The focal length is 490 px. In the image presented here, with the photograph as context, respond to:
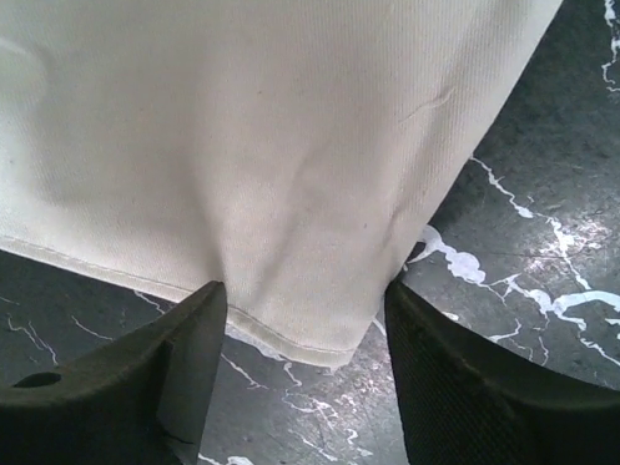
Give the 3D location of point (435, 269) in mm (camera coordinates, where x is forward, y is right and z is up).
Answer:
(145, 37, -11)

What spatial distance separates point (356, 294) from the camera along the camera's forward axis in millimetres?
146

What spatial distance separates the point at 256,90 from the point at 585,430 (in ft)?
0.328

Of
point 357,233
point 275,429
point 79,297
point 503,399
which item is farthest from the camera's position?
point 275,429

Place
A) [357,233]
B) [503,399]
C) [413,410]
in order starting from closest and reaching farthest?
[503,399]
[413,410]
[357,233]

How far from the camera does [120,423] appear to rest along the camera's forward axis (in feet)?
0.227

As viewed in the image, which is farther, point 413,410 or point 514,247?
point 514,247

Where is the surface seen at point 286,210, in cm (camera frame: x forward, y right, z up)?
(13.4, -0.6, 0.6)

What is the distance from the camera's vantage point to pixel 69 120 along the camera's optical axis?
0.128 meters

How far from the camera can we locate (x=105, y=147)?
0.432 ft

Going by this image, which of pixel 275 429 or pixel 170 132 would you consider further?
pixel 275 429

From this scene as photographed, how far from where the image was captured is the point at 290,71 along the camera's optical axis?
0.117 m

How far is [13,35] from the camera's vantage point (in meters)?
0.118

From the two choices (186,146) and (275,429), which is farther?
(275,429)

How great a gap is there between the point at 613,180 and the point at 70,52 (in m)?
0.142

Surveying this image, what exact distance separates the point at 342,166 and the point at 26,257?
109 millimetres

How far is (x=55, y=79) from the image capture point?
0.404 feet

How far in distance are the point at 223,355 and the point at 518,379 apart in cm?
11.7

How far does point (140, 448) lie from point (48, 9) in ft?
0.331

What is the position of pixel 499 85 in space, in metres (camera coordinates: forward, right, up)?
(0.114, 0.045, 0.035)

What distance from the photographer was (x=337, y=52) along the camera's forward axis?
0.113 meters

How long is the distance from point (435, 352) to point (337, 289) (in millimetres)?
55

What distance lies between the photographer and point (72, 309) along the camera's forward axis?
169 mm
